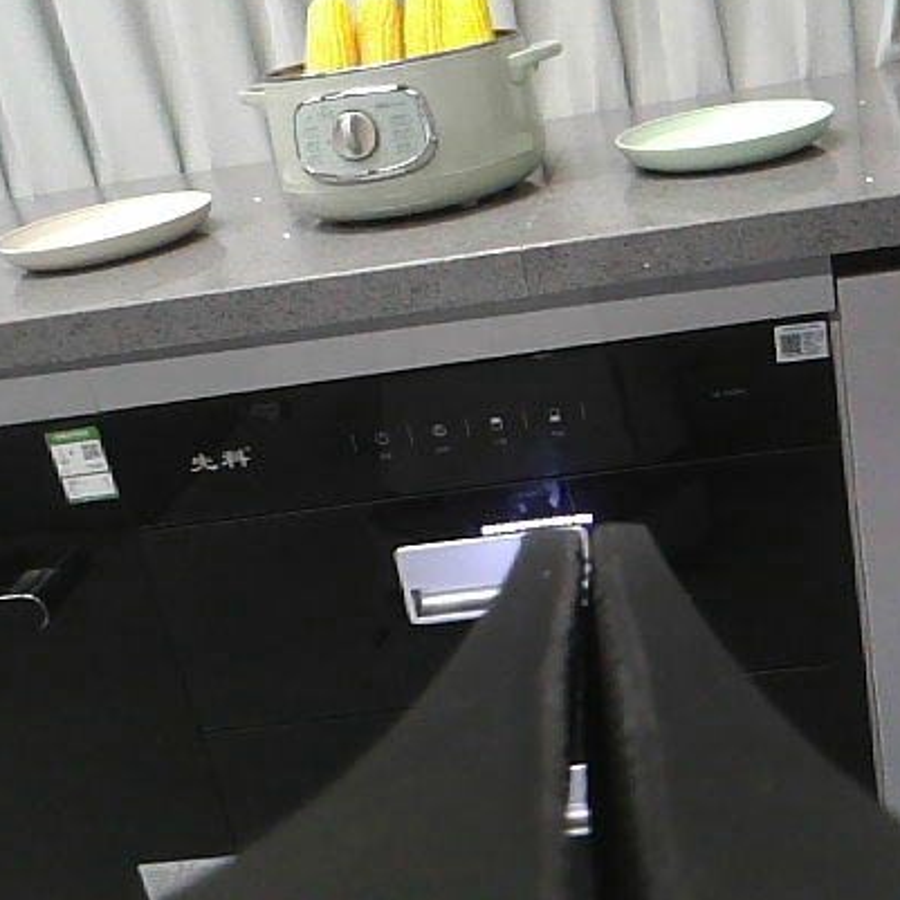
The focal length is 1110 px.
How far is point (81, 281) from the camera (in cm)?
95.1
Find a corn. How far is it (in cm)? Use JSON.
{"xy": [331, 50], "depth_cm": 103.2}
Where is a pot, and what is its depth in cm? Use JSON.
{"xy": [425, 131], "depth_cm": 91.2}
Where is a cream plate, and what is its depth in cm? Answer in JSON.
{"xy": [656, 151], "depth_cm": 94.9}
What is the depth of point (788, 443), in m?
0.880
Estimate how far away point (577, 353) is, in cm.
86.3
